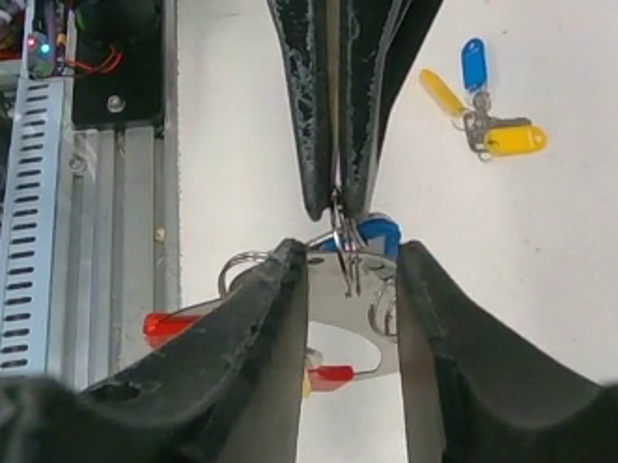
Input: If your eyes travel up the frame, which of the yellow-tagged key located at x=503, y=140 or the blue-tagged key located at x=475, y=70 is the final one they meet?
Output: the blue-tagged key
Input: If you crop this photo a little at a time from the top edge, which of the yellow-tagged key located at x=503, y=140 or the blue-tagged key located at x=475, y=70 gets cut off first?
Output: the blue-tagged key
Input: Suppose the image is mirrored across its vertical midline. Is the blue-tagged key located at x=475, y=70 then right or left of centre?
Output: left
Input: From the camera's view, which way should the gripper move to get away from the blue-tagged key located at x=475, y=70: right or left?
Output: left
